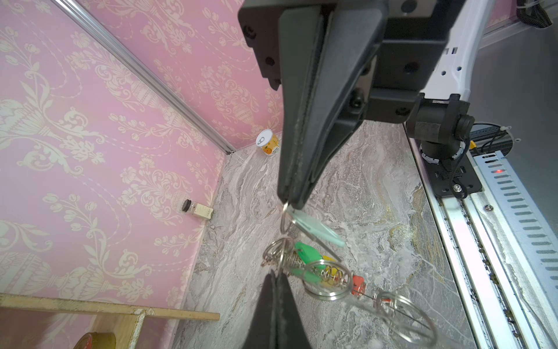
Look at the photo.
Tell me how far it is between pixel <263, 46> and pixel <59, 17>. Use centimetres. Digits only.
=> 80.8
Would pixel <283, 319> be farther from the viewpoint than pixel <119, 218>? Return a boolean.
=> false
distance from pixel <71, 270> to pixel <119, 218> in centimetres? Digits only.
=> 14.0
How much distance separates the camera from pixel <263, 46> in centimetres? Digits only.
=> 11.2
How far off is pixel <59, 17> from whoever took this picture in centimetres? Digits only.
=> 54.3
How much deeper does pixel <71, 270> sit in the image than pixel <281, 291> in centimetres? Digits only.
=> 38.8
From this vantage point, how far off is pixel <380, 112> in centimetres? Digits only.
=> 12.3
